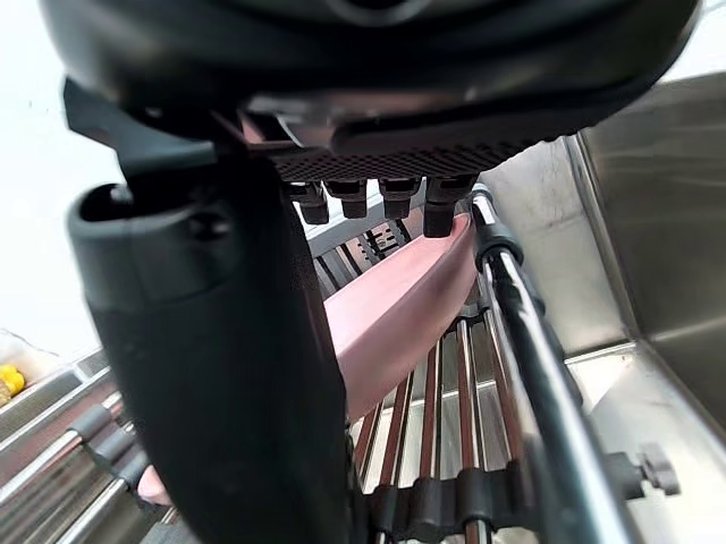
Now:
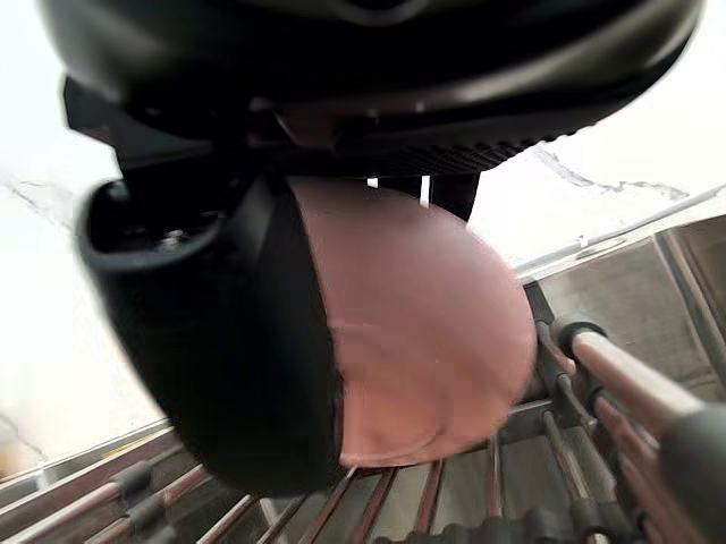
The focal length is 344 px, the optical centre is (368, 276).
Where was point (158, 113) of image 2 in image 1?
on the gripper
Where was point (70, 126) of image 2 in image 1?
on the gripper
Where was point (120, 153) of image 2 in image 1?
on the gripper
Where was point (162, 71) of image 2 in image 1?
on the gripper
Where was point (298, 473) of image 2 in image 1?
on the gripper
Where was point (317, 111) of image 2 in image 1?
on the gripper
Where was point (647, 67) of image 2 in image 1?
on the gripper
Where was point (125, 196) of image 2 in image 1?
on the gripper
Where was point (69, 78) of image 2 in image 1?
on the gripper
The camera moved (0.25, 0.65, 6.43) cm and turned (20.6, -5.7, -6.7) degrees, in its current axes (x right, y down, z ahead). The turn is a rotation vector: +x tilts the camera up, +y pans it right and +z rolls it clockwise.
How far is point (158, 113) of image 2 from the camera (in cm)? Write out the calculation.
Match in image 1: it moves with the camera, so can't triangulate
Depth by eye ≈ 5.2 cm
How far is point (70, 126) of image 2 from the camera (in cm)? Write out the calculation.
Match in image 1: it moves with the camera, so can't triangulate
Depth by eye ≈ 5.3 cm
